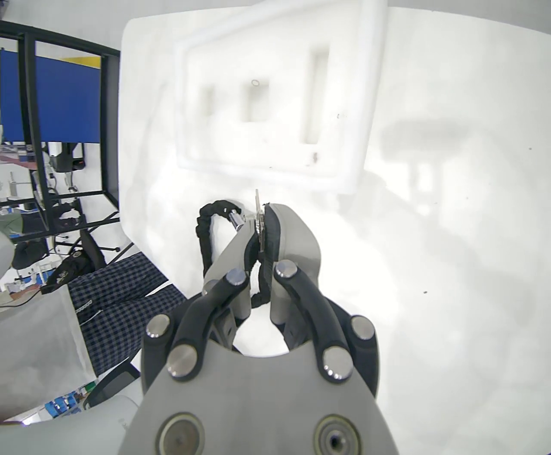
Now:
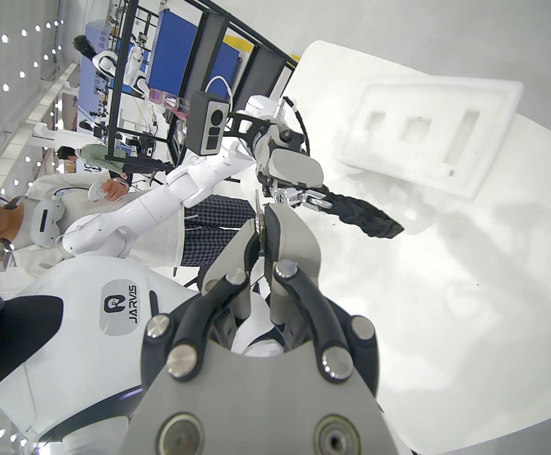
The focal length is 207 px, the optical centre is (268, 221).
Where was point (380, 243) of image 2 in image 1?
hidden
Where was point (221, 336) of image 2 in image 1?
on the gripper
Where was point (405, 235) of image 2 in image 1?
hidden
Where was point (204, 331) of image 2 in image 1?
on the gripper
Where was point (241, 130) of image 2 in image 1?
out of view
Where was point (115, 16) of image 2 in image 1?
out of view
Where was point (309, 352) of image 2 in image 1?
on the gripper
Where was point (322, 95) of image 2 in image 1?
[154, 84]
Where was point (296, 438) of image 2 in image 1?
on the gripper
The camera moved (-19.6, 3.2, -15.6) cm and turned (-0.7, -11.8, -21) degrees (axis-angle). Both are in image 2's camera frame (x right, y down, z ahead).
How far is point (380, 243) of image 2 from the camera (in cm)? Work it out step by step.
In image 1: hidden, so can't triangulate
Estimated depth ≈ 48.0 cm
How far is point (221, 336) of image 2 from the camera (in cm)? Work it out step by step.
In image 1: it moves with the camera, so can't triangulate
Estimated depth ≈ 7.3 cm
